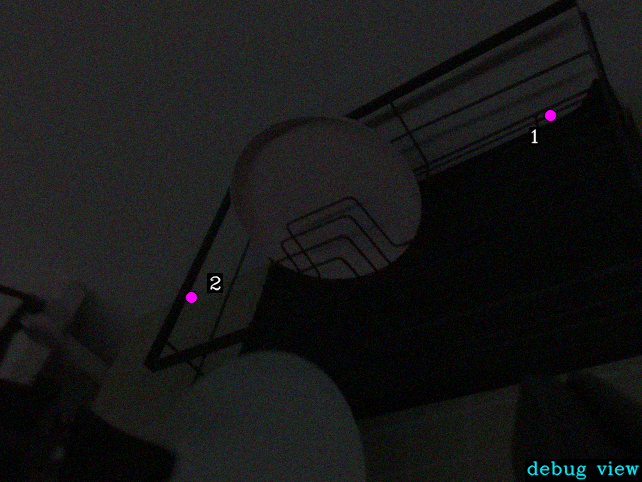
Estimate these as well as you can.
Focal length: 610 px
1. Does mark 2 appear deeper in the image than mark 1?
Yes
